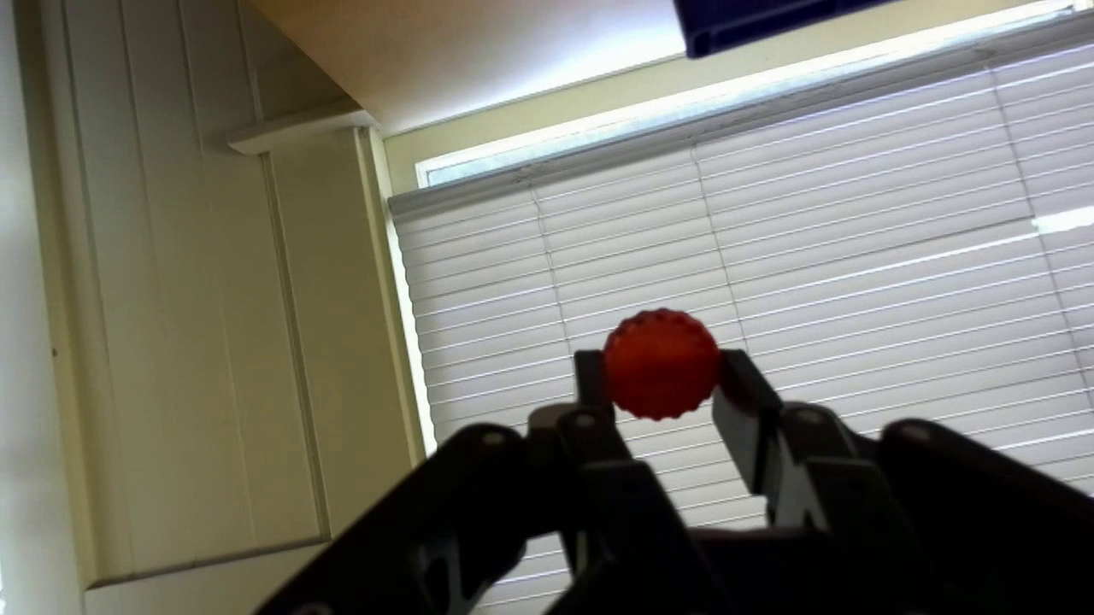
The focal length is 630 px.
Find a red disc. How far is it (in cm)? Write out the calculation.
Position in the image: (659, 347)
Edge pixels: (605, 372), (718, 356)
Apparent size = sqrt((718 - 605)^2 + (372 - 356)^2) = 114 px
Actual size ≈ 2.9 cm
Distance from the camera = focal length * actual size / apparent size = 630 * 2.9 / 114 = 16.0 cm
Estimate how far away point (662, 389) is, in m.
0.157
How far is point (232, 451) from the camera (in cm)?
78.5
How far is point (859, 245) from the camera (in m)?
0.714
